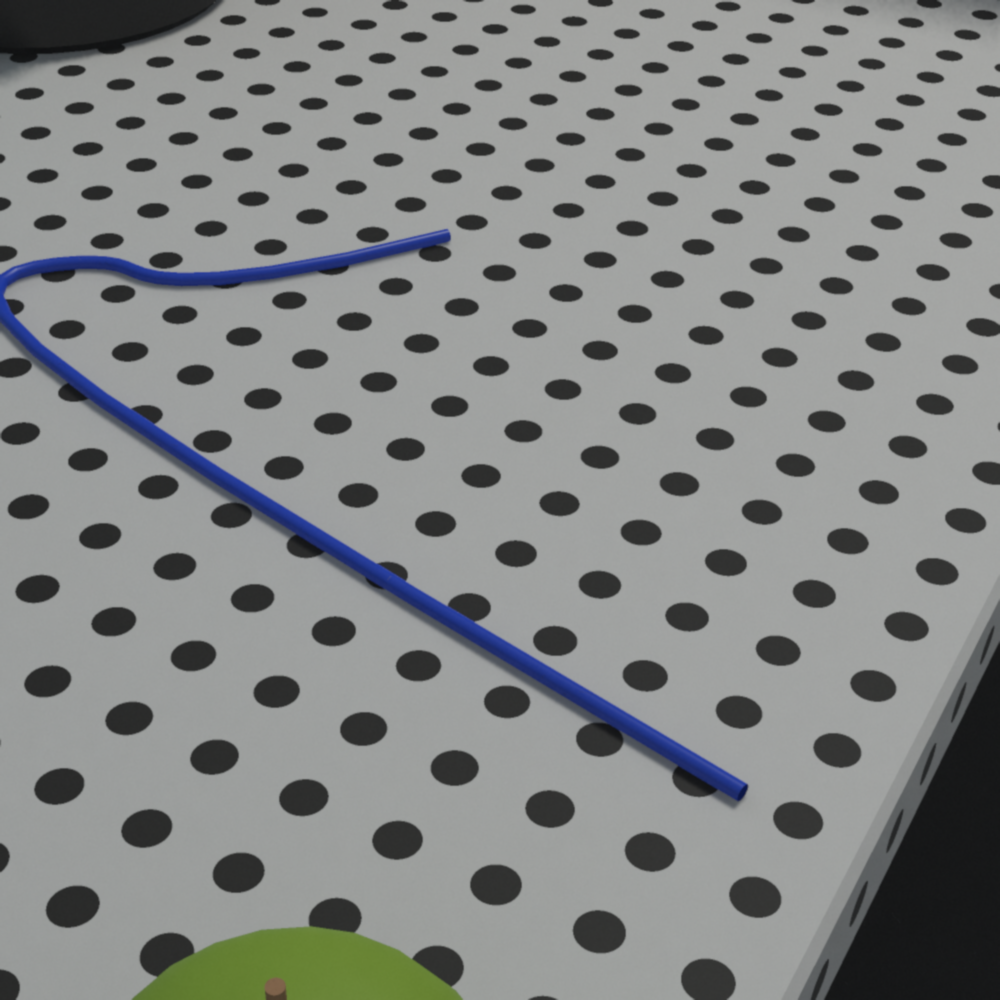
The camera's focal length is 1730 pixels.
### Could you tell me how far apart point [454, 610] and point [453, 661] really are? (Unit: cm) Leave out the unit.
1.2

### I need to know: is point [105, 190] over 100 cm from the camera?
No

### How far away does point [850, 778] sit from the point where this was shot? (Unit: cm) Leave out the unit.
32.2

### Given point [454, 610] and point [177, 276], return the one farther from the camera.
point [177, 276]

